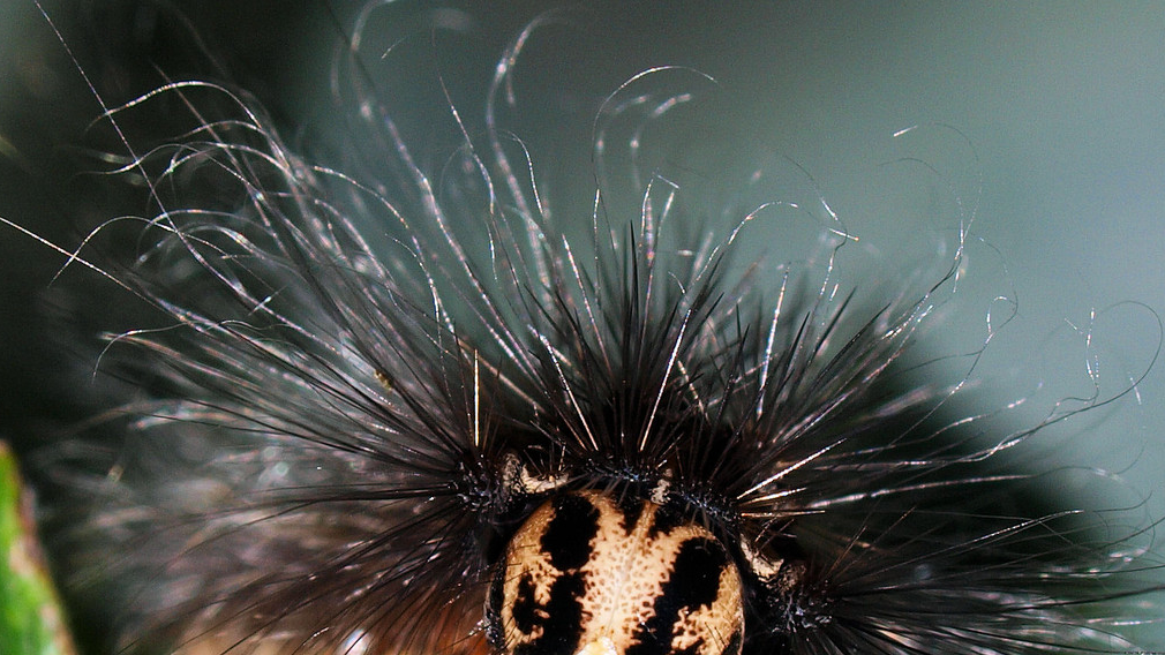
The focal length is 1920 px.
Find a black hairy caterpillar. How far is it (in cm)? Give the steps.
Location: (570, 481)
Opposite edges: (106, 354), (1124, 638)
Size in the image = sqrt((1124 - 106)^2 + (638 - 354)^2) = 1057 px
Real size: about 1.6 cm
Distance = focal length * real size / size in the image = 1920 * 1.6 / 1057 = 2.9 cm
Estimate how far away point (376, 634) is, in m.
0.029
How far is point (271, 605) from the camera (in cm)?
3.0
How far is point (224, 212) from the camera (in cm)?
3.1
